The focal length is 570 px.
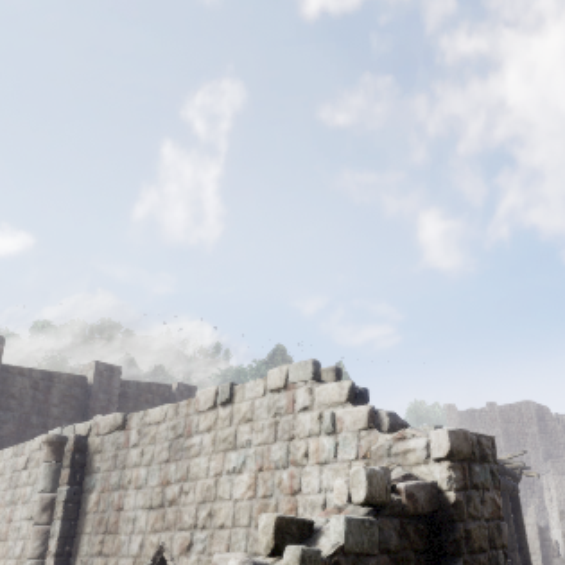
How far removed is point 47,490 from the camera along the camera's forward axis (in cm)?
1358

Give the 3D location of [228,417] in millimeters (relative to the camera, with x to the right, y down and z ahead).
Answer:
(-907, 2566, 10712)

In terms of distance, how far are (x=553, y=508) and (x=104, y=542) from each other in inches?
2239

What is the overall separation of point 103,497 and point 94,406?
13.1 meters

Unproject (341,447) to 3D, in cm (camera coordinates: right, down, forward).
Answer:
(95, 259, 865)

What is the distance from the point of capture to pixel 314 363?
31.5ft

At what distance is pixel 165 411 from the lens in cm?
1224

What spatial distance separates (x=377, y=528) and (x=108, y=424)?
884cm

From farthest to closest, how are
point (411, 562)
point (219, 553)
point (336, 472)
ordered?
1. point (219, 553)
2. point (336, 472)
3. point (411, 562)

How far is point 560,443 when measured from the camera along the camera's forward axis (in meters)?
64.8

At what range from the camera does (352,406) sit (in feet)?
28.8

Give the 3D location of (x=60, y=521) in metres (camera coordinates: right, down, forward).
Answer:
(-4.71, 5.30, 13.14)

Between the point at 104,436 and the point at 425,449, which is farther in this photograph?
the point at 104,436

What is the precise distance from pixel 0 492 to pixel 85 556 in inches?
200

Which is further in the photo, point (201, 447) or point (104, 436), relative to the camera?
point (104, 436)

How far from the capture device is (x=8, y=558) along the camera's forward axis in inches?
591

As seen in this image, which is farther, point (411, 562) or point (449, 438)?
point (449, 438)

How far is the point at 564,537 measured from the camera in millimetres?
52696

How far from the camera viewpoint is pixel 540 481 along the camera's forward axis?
63326 millimetres

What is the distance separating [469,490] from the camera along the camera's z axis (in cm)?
707

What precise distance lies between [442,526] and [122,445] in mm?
8216

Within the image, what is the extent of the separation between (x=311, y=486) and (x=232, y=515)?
1.81 metres

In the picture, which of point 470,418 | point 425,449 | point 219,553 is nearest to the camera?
point 425,449
